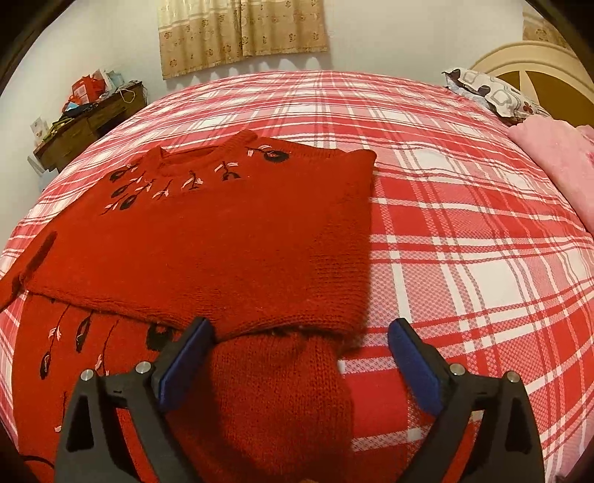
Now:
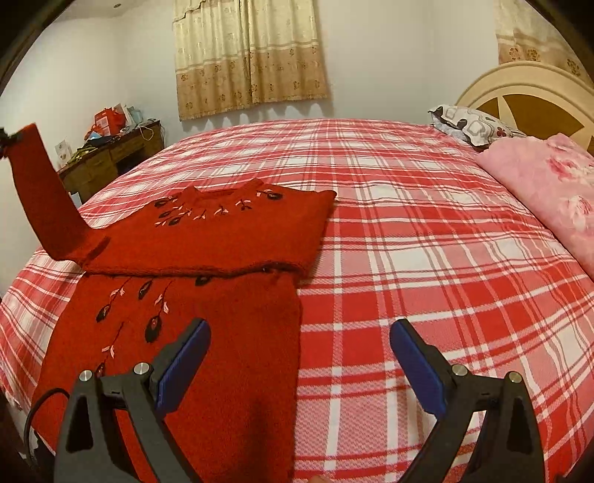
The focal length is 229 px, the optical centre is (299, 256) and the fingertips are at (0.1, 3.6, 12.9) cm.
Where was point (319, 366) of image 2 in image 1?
out of view
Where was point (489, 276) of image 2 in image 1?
[569, 310]
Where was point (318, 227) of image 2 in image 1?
[362, 218]
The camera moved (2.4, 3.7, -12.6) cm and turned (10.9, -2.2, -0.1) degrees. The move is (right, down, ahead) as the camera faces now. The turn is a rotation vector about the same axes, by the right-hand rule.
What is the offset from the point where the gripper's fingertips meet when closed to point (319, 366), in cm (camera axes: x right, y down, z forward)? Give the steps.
Same point in image 1: out of view, so can't triangulate
Estimated depth ~ 15.4 cm
Right of the camera ~ 1.5 cm
Down from the camera ~ 8.1 cm
Offset = (right, down, depth) - fingertips = (1.5, 8.1, 15.4) - (0.1, 3.6, 12.9) = (1.4, 4.5, 2.5) cm
Is that point where the fingertips would close? no
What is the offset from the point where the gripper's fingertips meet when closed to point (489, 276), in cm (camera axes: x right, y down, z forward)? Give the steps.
Same point in image 1: (569, 310)
Lens distortion: too large to triangulate
Estimated depth ~ 18.6 cm
Right of the camera ~ 20.9 cm
Down from the camera ~ 2.3 cm
Offset = (right, down, depth) - fingertips = (20.9, 2.3, 18.6) - (0.1, 3.6, 12.9) = (20.8, -1.3, 5.7) cm
Is that point where the fingertips would close? no
